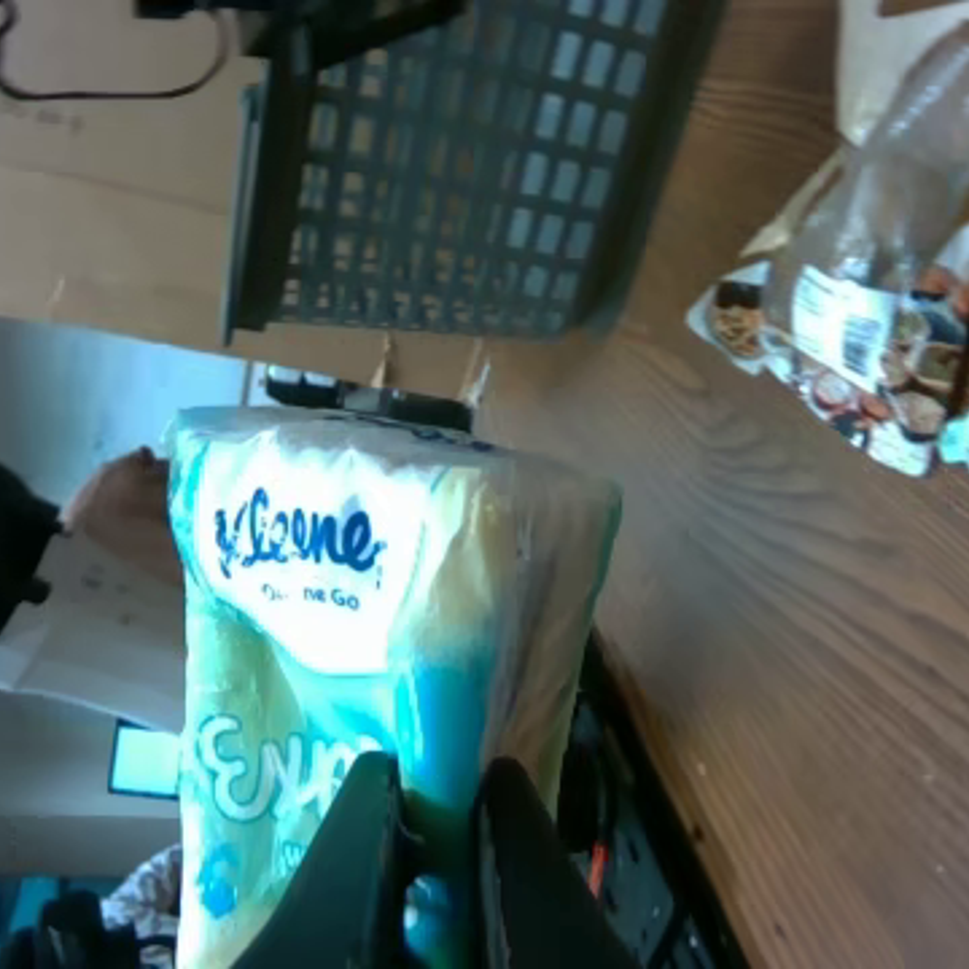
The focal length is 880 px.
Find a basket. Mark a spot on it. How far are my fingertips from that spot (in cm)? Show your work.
Where the fingertips would meet: pixel (463, 800), depth ~ 9.5 cm
Basket: pixel (458, 157), depth ~ 54.7 cm
Forward = object depth - fingertip depth = 54.7 - 9.5 = 45.2 cm
Right of the fingertips ~ -0.4 cm
Down from the fingertips ~ -23.7 cm
Total distance = sqrt(forward**2 + right**2 + down**2) = sqrt(45.2**2 + (-0.4)**2 + (-23.7)**2) = 51.0 cm
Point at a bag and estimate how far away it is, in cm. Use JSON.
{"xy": [399, 547], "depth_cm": 9.2}
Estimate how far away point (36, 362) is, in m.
4.009
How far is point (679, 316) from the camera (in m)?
0.553
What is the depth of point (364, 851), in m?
0.071
